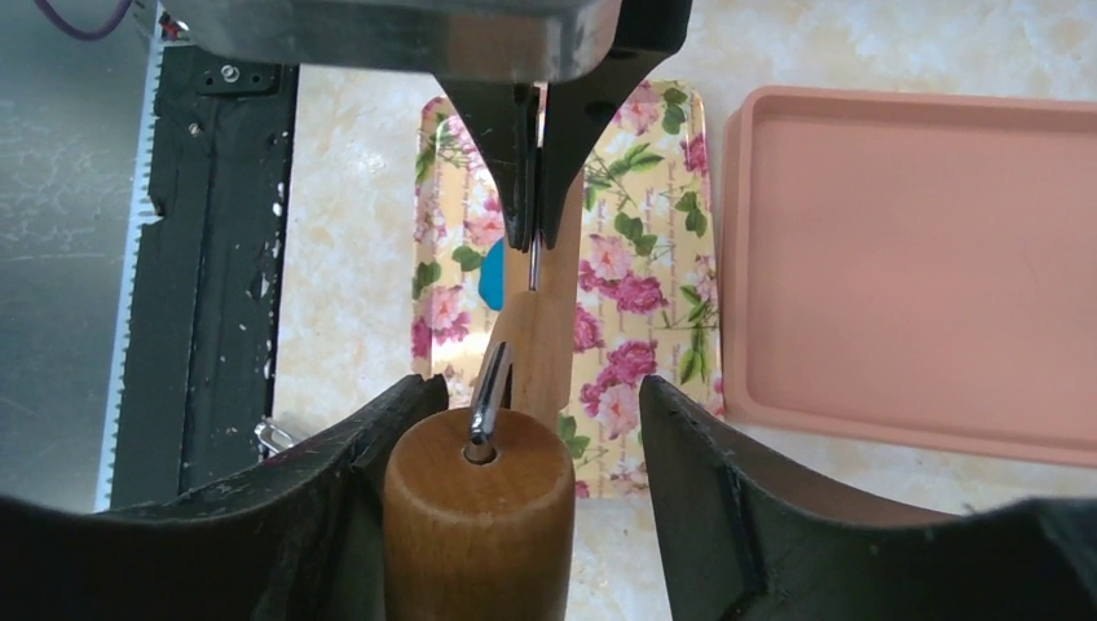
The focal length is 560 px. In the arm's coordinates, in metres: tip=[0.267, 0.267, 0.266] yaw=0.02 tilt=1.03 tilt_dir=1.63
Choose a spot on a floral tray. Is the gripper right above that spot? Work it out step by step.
Floral tray: at (646, 311)
Going straight down, the gripper lands at: (563, 401)
Offset right in the picture ≈ 0.060 m
Offset up in the picture ≈ 0.064 m
Picture right, in the arm's axes = (cos(yaw), sin(yaw)) = (cos(0.02), sin(0.02)) = (1.000, 0.020)
Picture up, in the arm's axes = (-sin(yaw), cos(yaw)) = (-0.020, 1.000)
Move = offset right × picture right + offset up × picture up = 0.060 × (1.000, 0.020) + 0.064 × (-0.020, 1.000) = (0.059, 0.065) m
Target = tip + move = (0.267, 0.267) + (0.059, 0.065) = (0.326, 0.332) m
Distance to move = √(0.059² + 0.065²) = 0.088 m
Lined up (within 0.02 m)? 0.088 ≥ 0.02, so no
